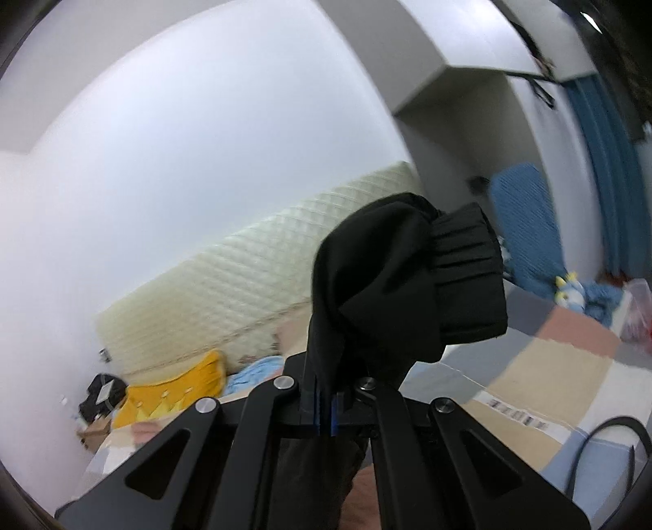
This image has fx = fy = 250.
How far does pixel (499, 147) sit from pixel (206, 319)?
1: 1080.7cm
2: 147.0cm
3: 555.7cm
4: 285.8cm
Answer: 2
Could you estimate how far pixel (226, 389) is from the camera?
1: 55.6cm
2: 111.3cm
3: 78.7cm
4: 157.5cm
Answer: 3
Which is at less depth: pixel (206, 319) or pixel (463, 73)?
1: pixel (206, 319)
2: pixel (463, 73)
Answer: 2
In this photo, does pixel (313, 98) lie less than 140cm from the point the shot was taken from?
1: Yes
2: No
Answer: 1
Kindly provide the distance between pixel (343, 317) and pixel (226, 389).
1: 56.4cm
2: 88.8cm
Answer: 2
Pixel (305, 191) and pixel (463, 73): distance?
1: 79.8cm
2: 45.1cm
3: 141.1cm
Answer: 1
